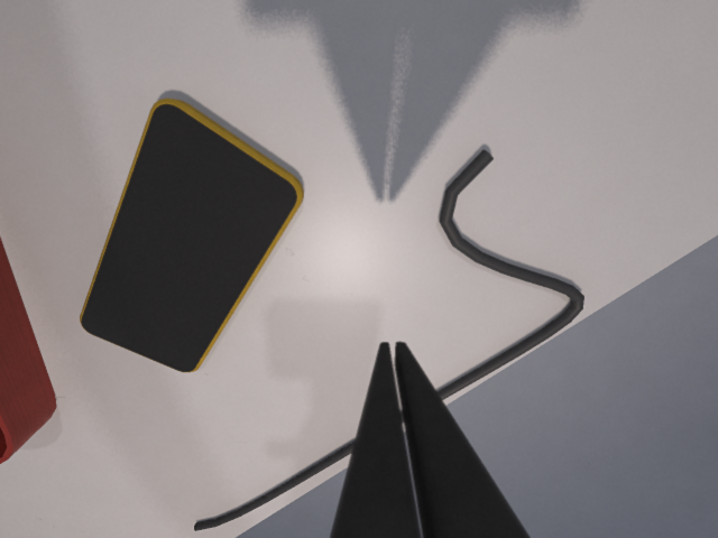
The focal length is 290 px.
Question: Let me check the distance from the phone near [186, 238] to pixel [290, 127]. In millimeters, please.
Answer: 71 mm

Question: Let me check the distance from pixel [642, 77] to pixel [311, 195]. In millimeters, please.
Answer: 146 mm

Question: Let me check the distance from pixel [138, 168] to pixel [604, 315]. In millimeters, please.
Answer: 1319 mm

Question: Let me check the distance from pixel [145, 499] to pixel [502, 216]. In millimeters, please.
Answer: 363 mm

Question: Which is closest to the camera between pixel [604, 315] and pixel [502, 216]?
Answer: Pixel [502, 216]

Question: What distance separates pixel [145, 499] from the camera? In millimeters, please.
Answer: 256 mm

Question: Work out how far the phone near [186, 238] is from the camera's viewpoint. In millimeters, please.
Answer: 138 mm

